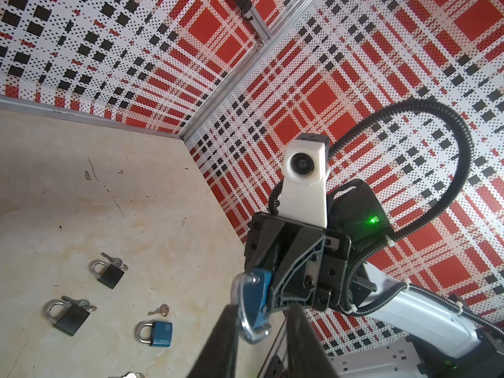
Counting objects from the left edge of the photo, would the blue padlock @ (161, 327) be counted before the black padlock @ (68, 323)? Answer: no
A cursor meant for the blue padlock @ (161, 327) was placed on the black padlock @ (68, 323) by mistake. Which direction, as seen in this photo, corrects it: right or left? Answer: right
